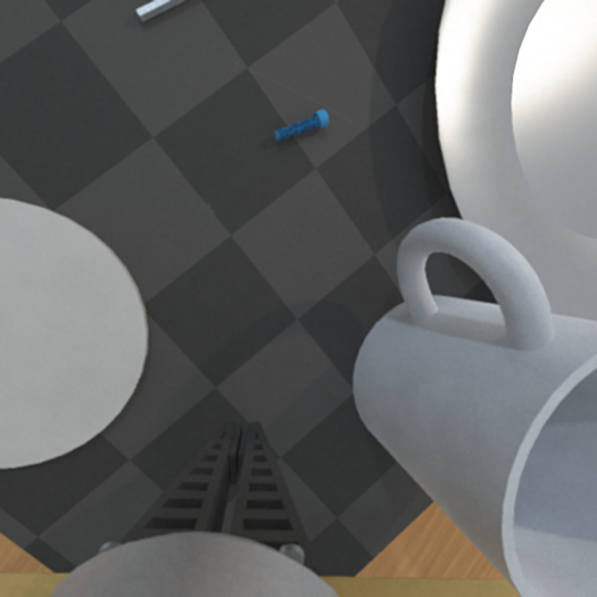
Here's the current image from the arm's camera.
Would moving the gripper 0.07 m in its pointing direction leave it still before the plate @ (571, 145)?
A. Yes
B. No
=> B
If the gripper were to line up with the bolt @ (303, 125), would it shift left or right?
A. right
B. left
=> A
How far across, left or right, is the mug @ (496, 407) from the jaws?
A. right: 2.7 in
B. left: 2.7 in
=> A
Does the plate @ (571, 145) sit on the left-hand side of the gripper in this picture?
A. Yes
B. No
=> B
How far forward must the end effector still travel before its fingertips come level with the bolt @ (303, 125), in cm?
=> 2.3 cm
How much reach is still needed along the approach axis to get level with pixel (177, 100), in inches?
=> 0.7 in
